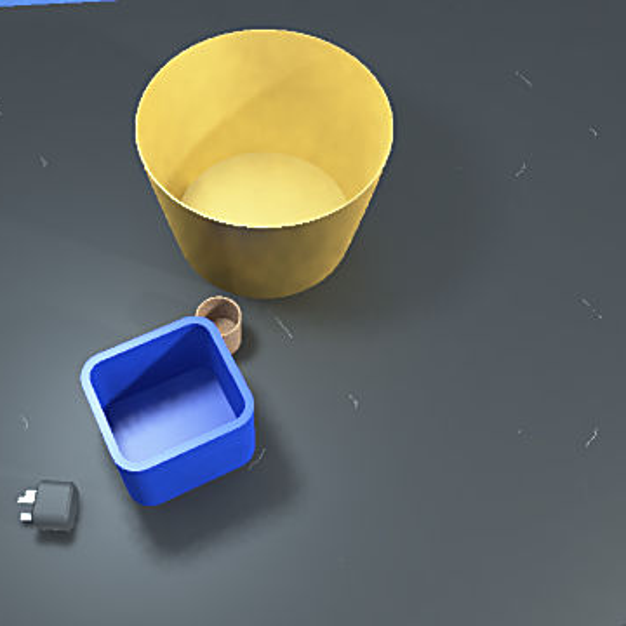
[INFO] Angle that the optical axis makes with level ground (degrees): 61°
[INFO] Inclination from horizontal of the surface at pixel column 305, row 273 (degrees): 81°
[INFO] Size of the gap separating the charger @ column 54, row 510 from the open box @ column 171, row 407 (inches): 1.7 in
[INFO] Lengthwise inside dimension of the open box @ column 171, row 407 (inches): 4.7 in
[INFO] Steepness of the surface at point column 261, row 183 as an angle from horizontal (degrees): 0°
